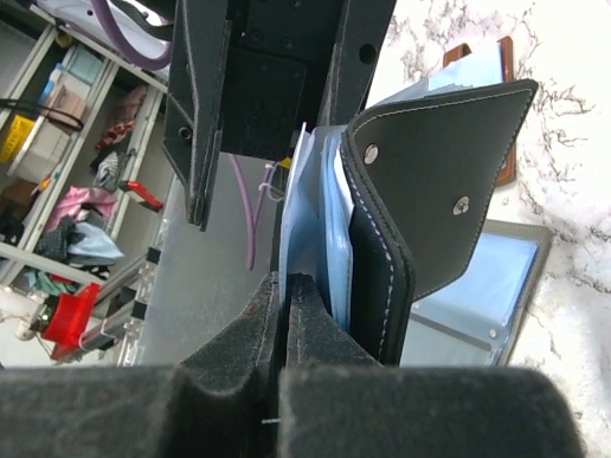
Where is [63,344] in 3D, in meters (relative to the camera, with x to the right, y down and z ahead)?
(-0.542, 0.260, 1.042)

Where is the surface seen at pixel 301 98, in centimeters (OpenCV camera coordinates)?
(-0.2, -6.1, 21.7)

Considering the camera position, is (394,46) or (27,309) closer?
(394,46)

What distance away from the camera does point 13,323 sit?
1.11 metres

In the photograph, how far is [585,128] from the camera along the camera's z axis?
32.5 cm

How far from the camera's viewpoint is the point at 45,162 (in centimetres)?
216.9

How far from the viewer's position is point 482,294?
32.4 cm

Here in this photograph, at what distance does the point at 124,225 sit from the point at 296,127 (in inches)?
89.71

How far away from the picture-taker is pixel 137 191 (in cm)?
101.3

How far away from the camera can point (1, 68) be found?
7.628 ft

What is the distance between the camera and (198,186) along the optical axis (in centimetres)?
16.3

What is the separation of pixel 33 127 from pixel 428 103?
2415 mm

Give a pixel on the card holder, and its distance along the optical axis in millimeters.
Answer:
(425, 172), 164 millimeters

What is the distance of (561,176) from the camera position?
1.065 ft

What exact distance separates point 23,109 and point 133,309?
5.872ft

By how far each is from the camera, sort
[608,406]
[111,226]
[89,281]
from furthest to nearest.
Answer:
[111,226]
[89,281]
[608,406]

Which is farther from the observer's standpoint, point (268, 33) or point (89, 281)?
point (89, 281)

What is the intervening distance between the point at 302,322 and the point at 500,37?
429 mm
